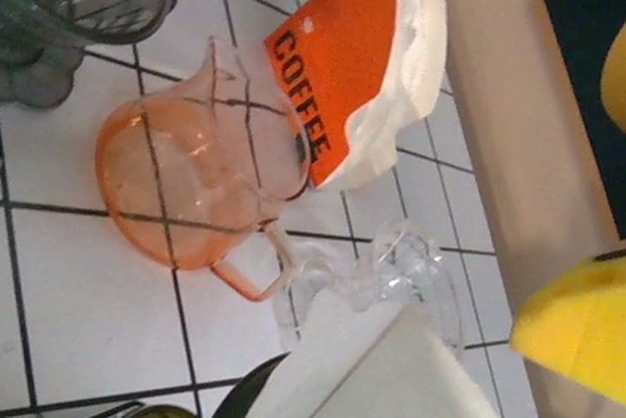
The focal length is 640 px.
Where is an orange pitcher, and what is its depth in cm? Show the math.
Pixel: (202, 159)
Endpoints: (152, 94), (287, 278)
Size in the image = sqrt((287 - 152)**2 + (278 - 94)**2) = 228 px
Actual size ~ 15.1 cm
Depth = focal length * actual size / size in the image = 640 * 15.1 / 228 = 42.4 cm
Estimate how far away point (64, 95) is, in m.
0.336
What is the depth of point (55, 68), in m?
0.336
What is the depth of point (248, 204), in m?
0.423
